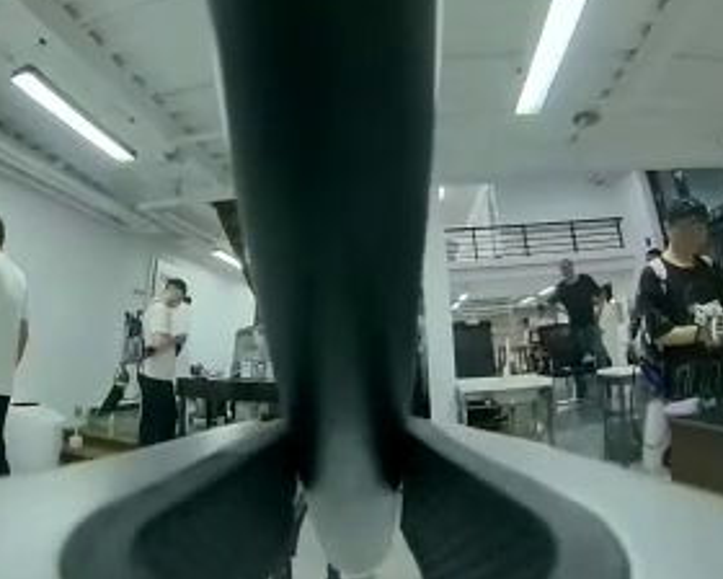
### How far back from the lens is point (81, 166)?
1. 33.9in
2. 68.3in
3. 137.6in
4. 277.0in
3

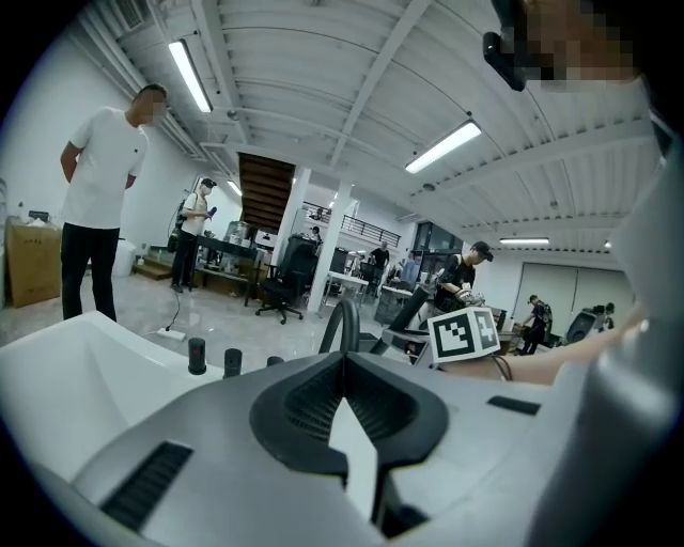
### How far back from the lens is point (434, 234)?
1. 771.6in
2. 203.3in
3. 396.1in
2

